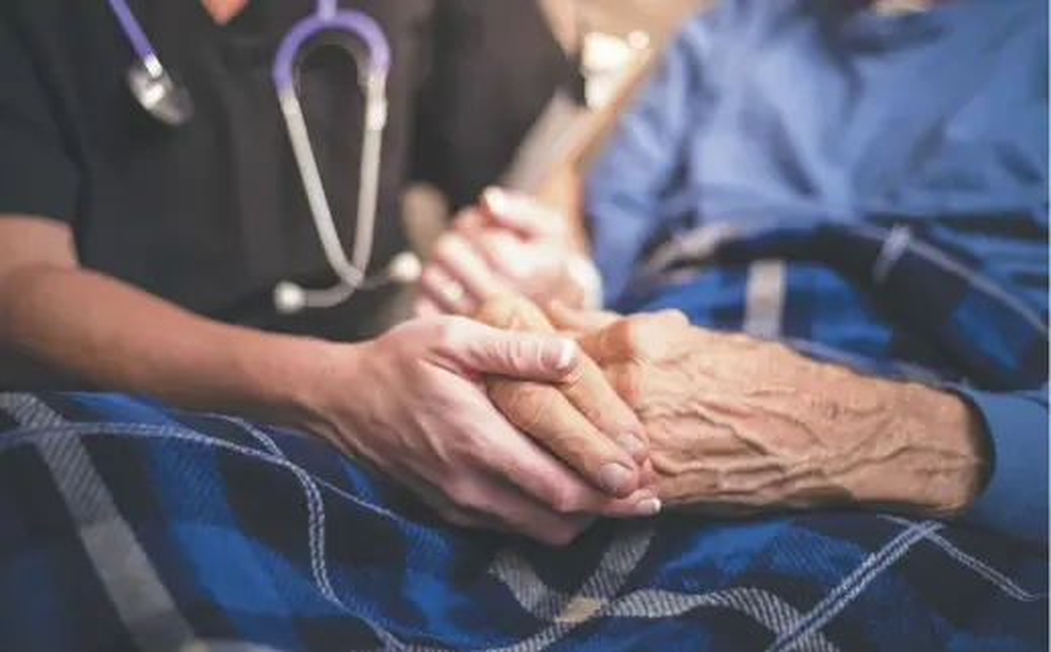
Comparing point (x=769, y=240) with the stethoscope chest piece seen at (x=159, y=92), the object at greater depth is point (x=769, y=240).
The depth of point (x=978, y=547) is 40 in.
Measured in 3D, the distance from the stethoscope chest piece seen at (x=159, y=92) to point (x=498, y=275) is 11 in.
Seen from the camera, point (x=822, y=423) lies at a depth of 41 in.
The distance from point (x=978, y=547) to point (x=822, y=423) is 5 in.
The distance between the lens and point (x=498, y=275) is 47 in.
